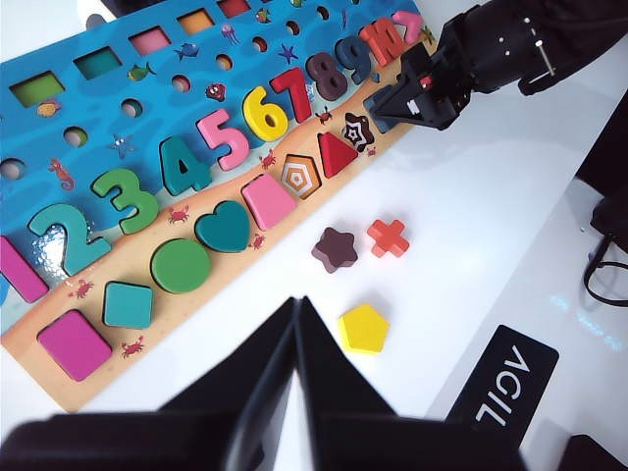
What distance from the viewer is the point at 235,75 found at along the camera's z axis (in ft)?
1.196

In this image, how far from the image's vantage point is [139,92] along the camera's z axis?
0.322 metres

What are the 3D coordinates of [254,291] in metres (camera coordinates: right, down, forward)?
(-0.052, 0.042, 0.340)

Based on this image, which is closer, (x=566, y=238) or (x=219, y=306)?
(x=219, y=306)

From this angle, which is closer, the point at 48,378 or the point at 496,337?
the point at 48,378

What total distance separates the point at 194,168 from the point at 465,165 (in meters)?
0.293

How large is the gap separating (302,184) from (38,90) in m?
0.199

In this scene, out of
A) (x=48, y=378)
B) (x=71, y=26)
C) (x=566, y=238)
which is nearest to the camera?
(x=48, y=378)

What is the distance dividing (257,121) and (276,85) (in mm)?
43

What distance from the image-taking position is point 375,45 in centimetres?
44.2

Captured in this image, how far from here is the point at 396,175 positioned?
17.38 inches

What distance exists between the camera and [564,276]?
508mm

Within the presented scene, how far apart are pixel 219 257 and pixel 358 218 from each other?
0.439 feet

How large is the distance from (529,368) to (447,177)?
205 millimetres

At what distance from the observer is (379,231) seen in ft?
1.280

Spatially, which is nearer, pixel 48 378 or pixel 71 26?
pixel 48 378

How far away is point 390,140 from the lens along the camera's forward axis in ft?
1.478

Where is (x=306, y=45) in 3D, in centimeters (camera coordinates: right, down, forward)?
(-1.4, -17.5, 40.8)

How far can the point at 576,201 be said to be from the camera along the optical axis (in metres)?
0.575

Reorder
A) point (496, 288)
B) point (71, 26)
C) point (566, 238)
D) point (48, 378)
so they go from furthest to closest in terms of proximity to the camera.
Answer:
point (566, 238) → point (496, 288) → point (71, 26) → point (48, 378)

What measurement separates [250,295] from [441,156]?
10.28 inches

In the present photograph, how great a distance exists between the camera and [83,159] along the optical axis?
0.296 meters

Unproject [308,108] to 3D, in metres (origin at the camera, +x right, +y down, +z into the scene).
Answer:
(-0.012, -0.114, 0.396)
